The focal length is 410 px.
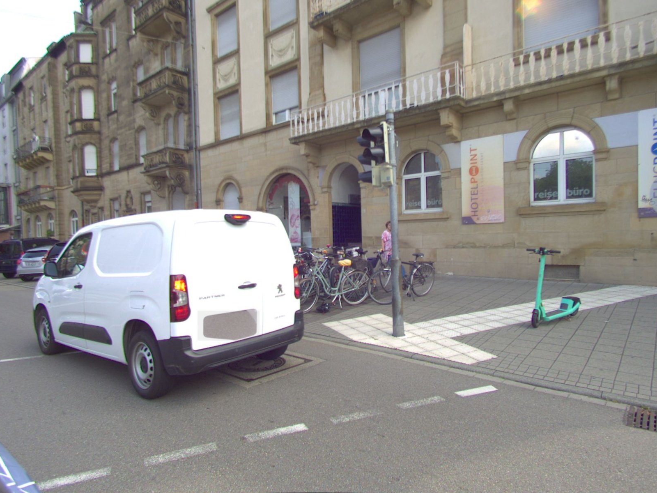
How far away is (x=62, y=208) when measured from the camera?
3135cm

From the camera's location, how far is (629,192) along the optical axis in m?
9.01

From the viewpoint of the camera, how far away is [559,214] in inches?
387

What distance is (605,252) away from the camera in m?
9.31

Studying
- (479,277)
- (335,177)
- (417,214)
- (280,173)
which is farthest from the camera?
(280,173)

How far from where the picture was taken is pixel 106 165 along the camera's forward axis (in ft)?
85.3

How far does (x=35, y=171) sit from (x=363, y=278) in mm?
37407

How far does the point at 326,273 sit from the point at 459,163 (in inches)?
323

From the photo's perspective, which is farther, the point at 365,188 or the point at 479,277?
the point at 365,188

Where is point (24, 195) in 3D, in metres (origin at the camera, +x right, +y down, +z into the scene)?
(-25.36, -4.14, 33.43)

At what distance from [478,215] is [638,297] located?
160 inches

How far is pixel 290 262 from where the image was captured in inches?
156

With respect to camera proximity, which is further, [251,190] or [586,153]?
[251,190]

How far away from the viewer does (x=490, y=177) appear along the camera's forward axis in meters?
10.8

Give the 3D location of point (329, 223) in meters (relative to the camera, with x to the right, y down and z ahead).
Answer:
(0.03, -0.78, 14.39)

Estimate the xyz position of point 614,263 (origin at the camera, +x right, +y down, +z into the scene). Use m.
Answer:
(6.31, 0.37, 9.22)

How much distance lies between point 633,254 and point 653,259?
360mm

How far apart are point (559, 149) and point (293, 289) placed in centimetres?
892

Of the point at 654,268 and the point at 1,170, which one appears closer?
the point at 654,268

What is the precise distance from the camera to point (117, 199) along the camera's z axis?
82.5 feet

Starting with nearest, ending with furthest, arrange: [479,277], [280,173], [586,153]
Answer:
1. [586,153]
2. [479,277]
3. [280,173]

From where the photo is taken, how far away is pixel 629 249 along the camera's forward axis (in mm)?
9032

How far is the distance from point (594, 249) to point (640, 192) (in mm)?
1424
